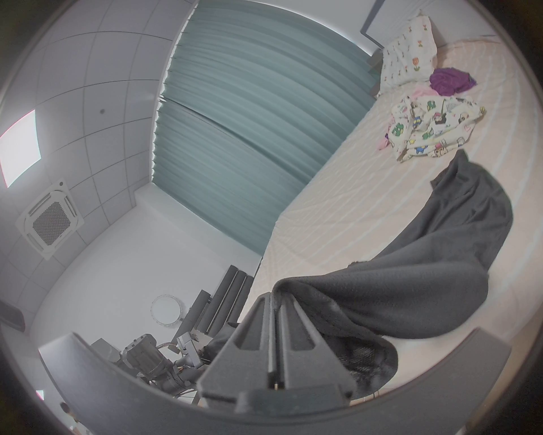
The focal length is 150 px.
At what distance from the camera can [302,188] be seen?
72.87 inches

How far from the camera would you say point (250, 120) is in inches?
60.01

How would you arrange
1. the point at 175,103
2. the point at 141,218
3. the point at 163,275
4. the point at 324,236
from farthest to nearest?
1. the point at 141,218
2. the point at 163,275
3. the point at 175,103
4. the point at 324,236

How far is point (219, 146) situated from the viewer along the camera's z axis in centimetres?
180.6

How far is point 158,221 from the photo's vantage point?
2451 millimetres

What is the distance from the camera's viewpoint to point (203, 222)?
2708mm

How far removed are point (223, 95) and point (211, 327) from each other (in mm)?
3089

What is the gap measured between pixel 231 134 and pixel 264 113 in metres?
0.50

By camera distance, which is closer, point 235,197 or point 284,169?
point 284,169

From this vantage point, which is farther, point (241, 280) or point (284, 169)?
point (241, 280)

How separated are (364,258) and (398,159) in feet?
1.09

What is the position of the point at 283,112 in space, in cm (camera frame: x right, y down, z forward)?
(14.0, -115.3, 138.8)

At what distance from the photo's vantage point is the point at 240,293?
227.9cm

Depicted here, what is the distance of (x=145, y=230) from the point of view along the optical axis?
7.420 ft

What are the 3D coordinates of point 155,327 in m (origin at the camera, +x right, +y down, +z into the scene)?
(-1.763, 1.680, 1.544)

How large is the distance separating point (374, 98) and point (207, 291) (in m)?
3.54

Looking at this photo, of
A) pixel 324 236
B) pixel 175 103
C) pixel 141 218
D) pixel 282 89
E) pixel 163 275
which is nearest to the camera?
pixel 324 236

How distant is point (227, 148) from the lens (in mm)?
1798

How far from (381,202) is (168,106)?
2744 millimetres

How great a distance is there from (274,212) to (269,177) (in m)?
0.56

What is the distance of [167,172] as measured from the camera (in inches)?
90.99

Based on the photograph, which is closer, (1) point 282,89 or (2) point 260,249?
(1) point 282,89

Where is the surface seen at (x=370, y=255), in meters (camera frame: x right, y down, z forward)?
(0.256, 0.096, 0.326)
